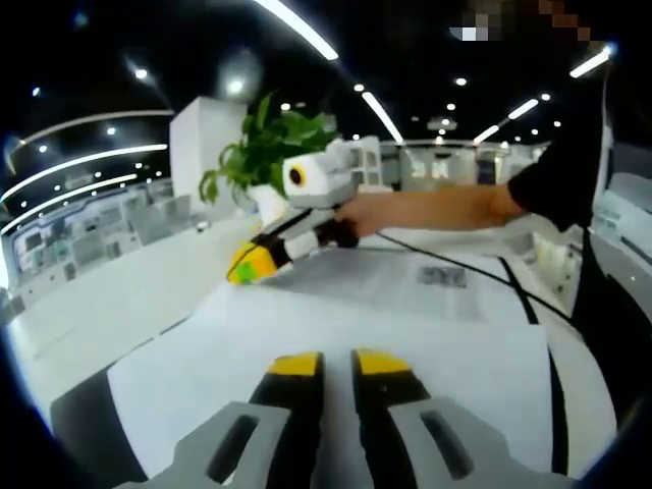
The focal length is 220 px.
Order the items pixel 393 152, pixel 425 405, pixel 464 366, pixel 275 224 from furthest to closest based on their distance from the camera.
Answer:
pixel 393 152
pixel 275 224
pixel 464 366
pixel 425 405

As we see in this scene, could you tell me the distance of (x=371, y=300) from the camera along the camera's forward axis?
0.212m

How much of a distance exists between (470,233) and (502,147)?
5.709m

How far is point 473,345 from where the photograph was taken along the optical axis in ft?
0.411

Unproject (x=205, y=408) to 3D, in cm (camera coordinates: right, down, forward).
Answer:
(-8.3, 10.2, 9.3)

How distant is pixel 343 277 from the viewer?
270mm

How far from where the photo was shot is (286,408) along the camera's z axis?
61 millimetres

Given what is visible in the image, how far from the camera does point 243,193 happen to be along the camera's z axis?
51.3cm

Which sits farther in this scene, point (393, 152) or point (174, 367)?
point (393, 152)

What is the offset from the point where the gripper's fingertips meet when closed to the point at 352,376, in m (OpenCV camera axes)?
(0.012, 0.019, -0.020)

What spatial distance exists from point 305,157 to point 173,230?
2.090m

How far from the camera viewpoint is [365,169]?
0.603 metres

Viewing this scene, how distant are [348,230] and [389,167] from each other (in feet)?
16.884

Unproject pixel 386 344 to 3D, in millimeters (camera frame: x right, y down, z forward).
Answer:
(38, 70, 147)

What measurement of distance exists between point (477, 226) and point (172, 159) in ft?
12.893

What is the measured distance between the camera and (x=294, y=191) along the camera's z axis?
0.257 meters

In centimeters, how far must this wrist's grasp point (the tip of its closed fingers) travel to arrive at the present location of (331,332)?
4.7

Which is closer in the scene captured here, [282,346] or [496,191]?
[282,346]

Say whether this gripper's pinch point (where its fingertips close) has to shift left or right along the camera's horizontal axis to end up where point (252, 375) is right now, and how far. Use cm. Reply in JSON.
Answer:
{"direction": "left", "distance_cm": 5.5}

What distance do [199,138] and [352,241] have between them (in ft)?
10.286

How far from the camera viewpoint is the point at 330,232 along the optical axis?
0.265 metres

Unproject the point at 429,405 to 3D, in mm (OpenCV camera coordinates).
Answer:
(34, 55, 57)

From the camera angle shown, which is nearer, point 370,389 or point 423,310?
point 370,389

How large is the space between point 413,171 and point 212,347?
214.35 inches

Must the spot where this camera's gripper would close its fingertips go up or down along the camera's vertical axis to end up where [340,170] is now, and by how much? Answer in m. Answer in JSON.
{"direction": "up", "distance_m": 0.142}

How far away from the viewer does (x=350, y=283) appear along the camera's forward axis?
251 mm

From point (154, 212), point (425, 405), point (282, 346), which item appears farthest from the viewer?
point (154, 212)
